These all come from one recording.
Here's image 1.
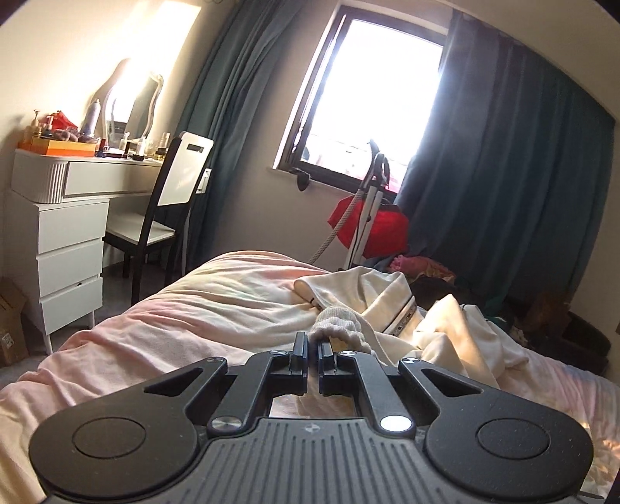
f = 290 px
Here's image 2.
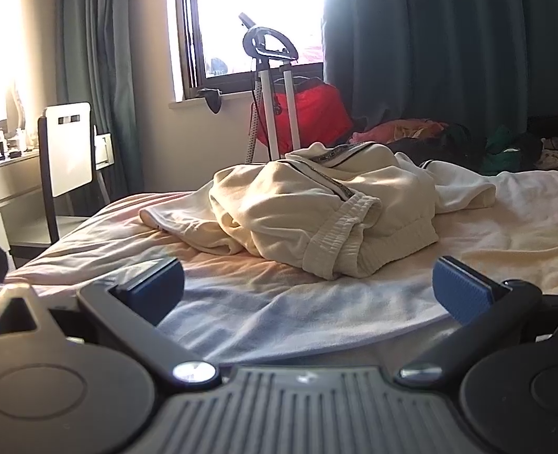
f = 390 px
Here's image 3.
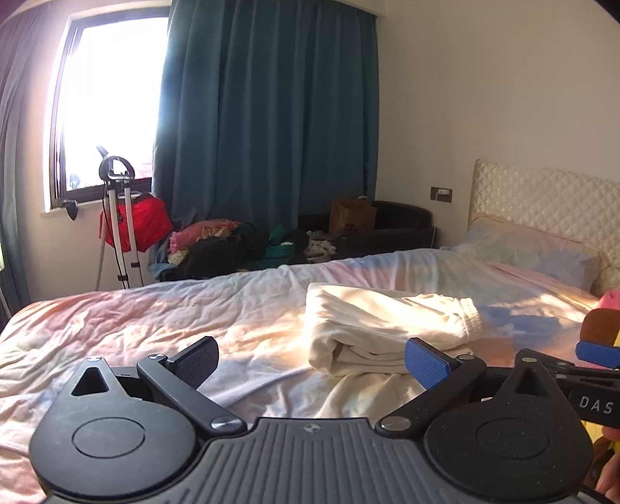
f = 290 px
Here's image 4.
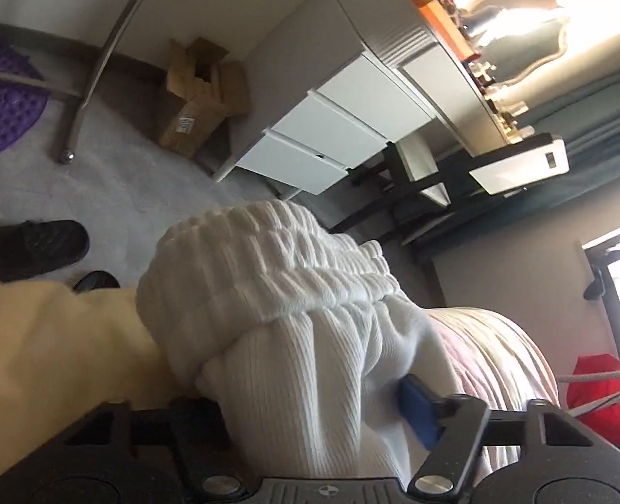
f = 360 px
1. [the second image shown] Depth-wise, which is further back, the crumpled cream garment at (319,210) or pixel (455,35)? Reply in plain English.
In terms of distance to the camera, between the crumpled cream garment at (319,210) and pixel (455,35) the larger belongs to pixel (455,35).
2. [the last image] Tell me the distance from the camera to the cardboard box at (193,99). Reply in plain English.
The camera is separated from the cardboard box at (193,99) by 89 centimetres.
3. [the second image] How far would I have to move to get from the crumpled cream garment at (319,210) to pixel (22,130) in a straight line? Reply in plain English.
The straight-line distance between the crumpled cream garment at (319,210) and pixel (22,130) is 175 centimetres.
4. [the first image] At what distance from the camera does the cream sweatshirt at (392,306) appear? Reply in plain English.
From the lens, the cream sweatshirt at (392,306) is about 61 centimetres away.
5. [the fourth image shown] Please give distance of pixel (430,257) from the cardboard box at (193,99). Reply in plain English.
As the crow flies, pixel (430,257) to the cardboard box at (193,99) is 145 centimetres.
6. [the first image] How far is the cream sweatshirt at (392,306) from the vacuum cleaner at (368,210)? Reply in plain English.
A straight line from the cream sweatshirt at (392,306) to the vacuum cleaner at (368,210) would be 71 centimetres long.
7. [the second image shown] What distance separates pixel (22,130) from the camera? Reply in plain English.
The range from the camera to pixel (22,130) is 159 centimetres.
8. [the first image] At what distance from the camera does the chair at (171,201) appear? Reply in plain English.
The camera depth at the chair at (171,201) is 125 centimetres.
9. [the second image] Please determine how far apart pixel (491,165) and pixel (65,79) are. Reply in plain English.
The direct distance between pixel (491,165) and pixel (65,79) works out to 221 centimetres.
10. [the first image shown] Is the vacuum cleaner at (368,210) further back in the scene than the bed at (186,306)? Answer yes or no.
Yes
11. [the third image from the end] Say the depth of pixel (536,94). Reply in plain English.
Looking through the camera, pixel (536,94) is about 145 centimetres away.
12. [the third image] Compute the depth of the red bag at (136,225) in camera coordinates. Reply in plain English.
The range from the camera to the red bag at (136,225) is 126 centimetres.
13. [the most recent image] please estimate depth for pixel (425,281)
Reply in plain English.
The distance from the camera to pixel (425,281) comes out to 192 centimetres.
